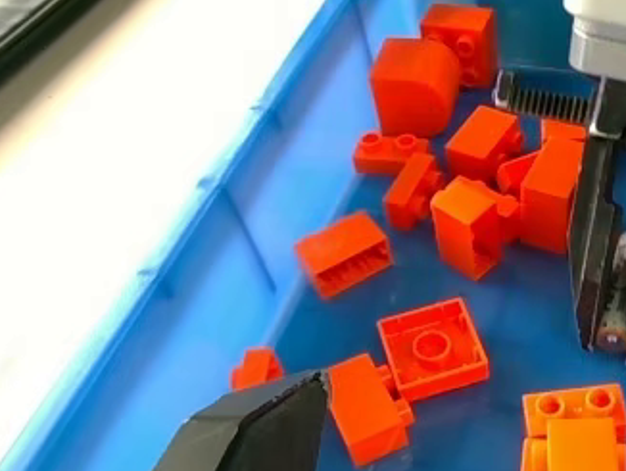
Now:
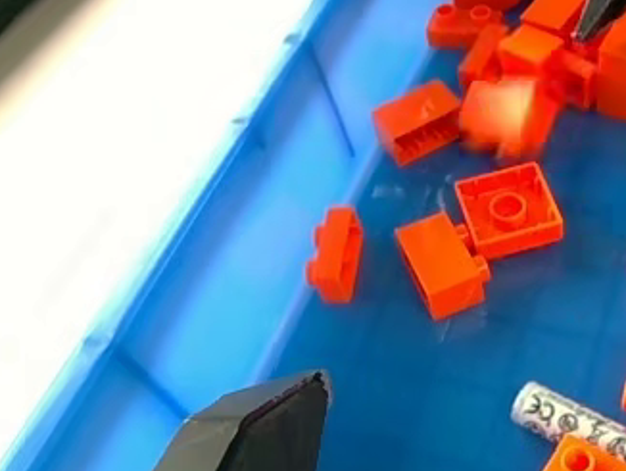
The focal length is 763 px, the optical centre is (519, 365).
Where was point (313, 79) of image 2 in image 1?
[230, 221]
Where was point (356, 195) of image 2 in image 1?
[274, 336]
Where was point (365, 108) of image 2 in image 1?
[287, 243]
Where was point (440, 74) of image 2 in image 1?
[365, 205]
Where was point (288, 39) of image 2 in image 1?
[201, 183]
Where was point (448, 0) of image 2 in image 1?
[374, 129]
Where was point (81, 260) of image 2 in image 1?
out of view
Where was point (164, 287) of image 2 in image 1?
[56, 458]
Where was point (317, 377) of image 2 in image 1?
on the gripper
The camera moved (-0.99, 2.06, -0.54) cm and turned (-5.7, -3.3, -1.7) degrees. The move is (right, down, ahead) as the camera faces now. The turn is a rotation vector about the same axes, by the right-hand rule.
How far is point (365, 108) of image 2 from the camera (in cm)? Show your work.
Match in image 1: (287, 243)
Lens distortion: small
Without the rotation = (287, 243) rotated by (5.7, 3.3, 1.7) degrees = (335, 160)
Shift in y = 160 − 108 = 52 px
Pixels from centre = 160 − 365 = -205 px
Depth = (focal length × move down − pixels from centre × move ahead) / shift = (763 × 2.06 − (-205) × (-0.54)) / 52 = (1571.78 − 110.7) / 52 = 1461.08 / 52 = 28.1 cm
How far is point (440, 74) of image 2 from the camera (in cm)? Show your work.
Match in image 1: (365, 205)
Lens distortion: small
Without the rotation = (365, 205) rotated by (5.7, 3.3, 1.7) degrees = (413, 122)
Shift in y = 122 − 74 = 48 px
Pixels from centre = 122 − 365 = -243 px
Depth = (focal length × move down − pixels from centre × move ahead) / shift = (763 × 2.06 − (-243) × (-0.54)) / 48 = (1571.78 − 131.22) / 48 = 1440.56 / 48 = 30.0 cm
